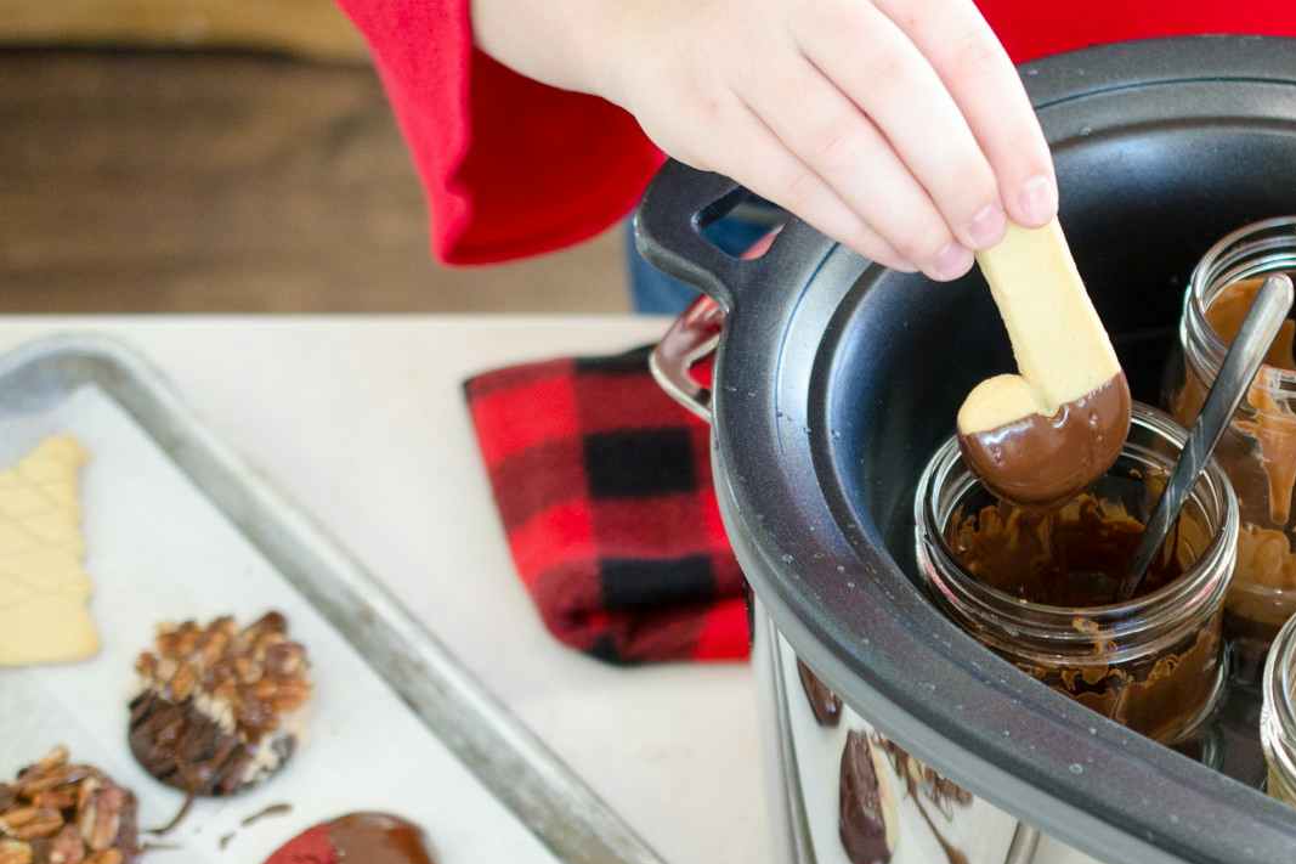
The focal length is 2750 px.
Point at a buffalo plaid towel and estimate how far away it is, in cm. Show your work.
Location: (611, 510)
Opposite edges: (527, 367), (699, 658)
Apparent size = √((699 − 527)² + (658 − 367)²) = 338 px
True size ≈ 12.3 cm
Distance from the camera = focal length × true size ÷ apparent size = 2750 × 12.3 ÷ 338 = 100.1 cm
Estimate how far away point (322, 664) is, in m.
0.98
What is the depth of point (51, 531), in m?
1.01
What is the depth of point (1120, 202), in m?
0.82
